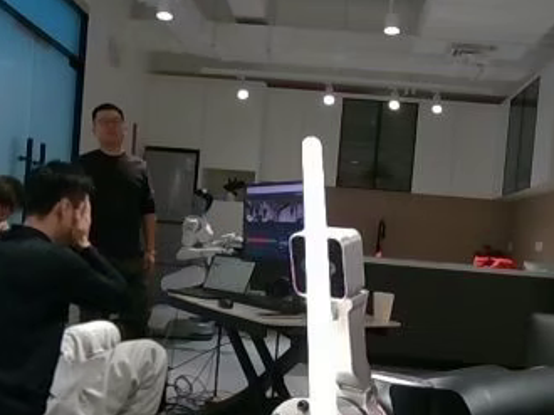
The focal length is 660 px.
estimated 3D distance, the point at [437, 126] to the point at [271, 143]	5 ft
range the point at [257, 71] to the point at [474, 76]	7 ft
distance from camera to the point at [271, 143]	20 ft
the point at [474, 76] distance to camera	20 ft
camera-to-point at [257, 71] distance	20 ft
